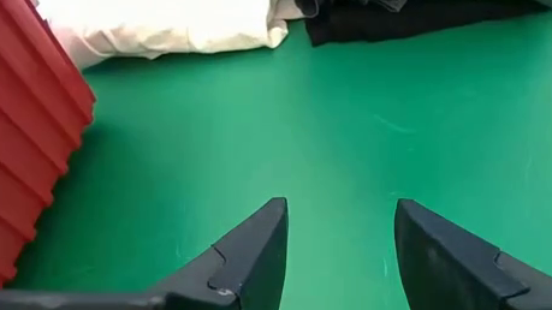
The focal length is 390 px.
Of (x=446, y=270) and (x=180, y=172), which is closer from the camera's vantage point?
(x=446, y=270)

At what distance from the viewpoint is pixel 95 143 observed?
414 mm

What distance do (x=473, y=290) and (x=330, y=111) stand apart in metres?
0.33

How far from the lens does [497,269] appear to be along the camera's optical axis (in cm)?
6.3

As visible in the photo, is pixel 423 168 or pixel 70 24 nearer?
pixel 423 168

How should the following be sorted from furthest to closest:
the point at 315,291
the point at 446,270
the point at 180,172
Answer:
the point at 180,172 → the point at 315,291 → the point at 446,270

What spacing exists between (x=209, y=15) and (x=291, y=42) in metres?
0.10

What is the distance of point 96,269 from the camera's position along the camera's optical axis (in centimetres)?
31.2

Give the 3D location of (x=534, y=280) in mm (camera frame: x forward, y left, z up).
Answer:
(60, -41, -20)

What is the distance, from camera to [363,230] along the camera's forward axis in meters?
0.29

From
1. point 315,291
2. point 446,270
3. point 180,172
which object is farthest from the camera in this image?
point 180,172

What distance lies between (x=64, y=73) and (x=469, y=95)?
1.260ft

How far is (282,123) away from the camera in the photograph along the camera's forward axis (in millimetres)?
385

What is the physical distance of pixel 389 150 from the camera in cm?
33.9

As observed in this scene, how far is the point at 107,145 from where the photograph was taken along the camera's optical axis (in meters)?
0.41

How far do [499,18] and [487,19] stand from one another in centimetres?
1.4

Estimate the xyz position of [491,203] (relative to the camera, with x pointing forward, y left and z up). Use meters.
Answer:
(0.288, -0.164, -0.037)

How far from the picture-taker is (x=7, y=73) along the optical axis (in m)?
0.30

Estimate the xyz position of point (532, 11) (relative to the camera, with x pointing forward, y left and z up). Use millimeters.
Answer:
(429, -295, 165)

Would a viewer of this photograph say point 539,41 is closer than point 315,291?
No

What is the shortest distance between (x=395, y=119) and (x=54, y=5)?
42.8 centimetres

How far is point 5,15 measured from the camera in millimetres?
304

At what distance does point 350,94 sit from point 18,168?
0.30 meters
